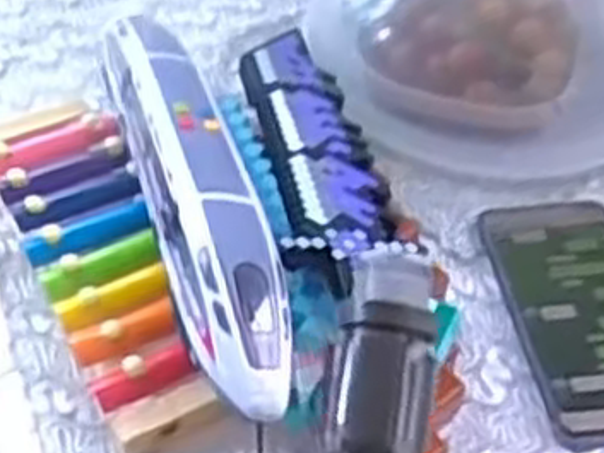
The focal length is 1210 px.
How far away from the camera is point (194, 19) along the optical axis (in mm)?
778

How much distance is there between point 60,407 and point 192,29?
29.4cm

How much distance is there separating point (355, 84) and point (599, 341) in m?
0.209

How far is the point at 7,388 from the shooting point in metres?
0.573

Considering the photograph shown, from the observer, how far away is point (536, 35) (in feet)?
2.408

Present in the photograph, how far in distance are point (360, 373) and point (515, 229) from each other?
0.456 meters

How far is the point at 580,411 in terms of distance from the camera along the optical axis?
0.589m

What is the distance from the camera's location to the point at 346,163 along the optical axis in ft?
2.119

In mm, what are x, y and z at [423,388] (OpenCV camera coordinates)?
(21, 29, 218)

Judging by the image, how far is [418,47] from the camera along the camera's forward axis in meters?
0.729

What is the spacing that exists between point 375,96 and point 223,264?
218 millimetres

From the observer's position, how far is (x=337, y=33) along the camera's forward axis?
739mm

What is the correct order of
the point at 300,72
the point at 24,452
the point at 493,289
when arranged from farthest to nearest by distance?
the point at 300,72, the point at 493,289, the point at 24,452

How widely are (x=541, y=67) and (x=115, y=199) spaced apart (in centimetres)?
26.5

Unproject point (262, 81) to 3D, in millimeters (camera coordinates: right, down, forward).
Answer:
(-23, -85, 703)

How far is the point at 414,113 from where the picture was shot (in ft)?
2.360

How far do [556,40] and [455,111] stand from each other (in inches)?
2.94

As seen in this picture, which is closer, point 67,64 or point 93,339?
point 93,339

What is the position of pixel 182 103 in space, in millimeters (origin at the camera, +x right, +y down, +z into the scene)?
(-62, -64, 621)

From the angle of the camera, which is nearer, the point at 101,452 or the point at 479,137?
the point at 101,452

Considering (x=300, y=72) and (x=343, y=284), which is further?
(x=300, y=72)

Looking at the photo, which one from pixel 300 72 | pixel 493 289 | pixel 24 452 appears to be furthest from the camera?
pixel 300 72

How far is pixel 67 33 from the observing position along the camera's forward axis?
2.470ft
